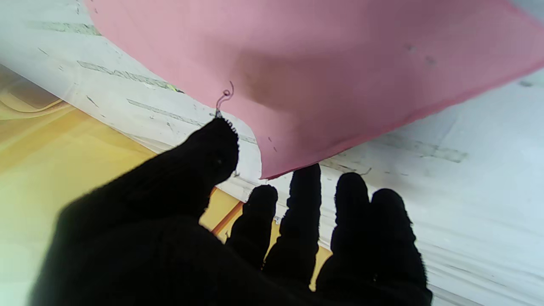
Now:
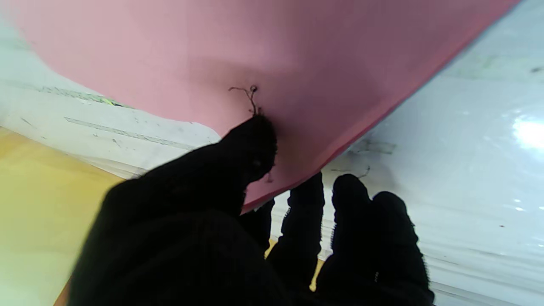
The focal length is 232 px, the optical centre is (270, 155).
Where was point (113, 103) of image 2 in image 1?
[176, 90]
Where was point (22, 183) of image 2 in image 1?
[81, 155]
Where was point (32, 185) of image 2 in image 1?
[90, 158]
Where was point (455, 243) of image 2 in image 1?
[513, 264]
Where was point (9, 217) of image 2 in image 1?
[70, 184]
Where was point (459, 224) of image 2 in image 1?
[525, 244]
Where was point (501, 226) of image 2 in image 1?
out of view
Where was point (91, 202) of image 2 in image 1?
hidden
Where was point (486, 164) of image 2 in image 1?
out of view
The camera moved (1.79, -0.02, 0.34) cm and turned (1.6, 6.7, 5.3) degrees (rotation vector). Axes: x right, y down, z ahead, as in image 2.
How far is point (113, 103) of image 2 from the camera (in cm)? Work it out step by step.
Same point in image 1: (176, 90)
Lens distortion: small
Corrected for the turn = (176, 90) rotated by (-1.6, -6.7, -5.3) degrees = (138, 104)
Parallax in x = 138 − 113 = 25 px
Pixels from centre = 138 − 270 = -132 px
Depth = (focal length × move right − pixels from centre × move ahead) / parallax = (232 × 1.79 − (-132) × 0.34) / 25 = (415.28 − (-44.88)) / 25 = 460.16 / 25 = 18.4 cm
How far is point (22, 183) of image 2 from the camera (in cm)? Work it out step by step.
Same point in image 1: (81, 155)
Lens distortion: too large to triangulate
Estimated depth ≈ 37.2 cm
